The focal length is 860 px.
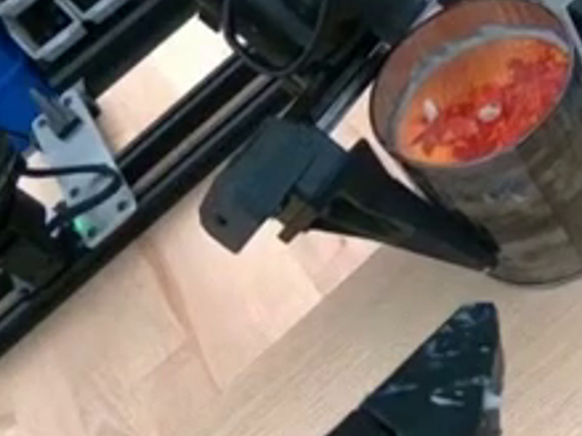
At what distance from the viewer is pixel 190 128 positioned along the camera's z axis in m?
0.73

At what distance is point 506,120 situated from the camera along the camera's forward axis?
273 mm

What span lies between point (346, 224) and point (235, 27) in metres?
0.08

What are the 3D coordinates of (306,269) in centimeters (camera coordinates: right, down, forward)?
(1.4, 3.5, 60.4)

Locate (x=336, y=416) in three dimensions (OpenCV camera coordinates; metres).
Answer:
(0.020, 0.081, 0.359)

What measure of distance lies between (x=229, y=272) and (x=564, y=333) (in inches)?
13.90

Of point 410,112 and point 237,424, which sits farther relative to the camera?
point 237,424

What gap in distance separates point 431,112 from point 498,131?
0.093ft

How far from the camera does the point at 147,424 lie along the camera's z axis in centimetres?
61.4

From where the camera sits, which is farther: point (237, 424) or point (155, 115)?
point (155, 115)

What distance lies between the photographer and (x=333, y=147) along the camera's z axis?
0.953 feet

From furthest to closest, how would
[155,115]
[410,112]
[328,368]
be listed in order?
[155,115] > [328,368] > [410,112]

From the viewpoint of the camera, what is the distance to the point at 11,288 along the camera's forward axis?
2.472 ft

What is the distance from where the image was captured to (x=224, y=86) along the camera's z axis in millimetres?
732

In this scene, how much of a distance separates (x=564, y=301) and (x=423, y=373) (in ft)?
0.86

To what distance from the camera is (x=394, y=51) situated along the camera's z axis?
0.30m

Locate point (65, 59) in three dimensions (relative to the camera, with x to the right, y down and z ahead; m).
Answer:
(-0.544, -0.396, 2.280)

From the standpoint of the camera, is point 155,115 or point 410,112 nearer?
point 410,112

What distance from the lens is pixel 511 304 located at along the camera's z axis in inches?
13.33

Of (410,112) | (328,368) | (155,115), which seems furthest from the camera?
(155,115)

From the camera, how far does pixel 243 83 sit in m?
0.73

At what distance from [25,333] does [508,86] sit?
543 millimetres

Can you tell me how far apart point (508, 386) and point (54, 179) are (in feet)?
1.75
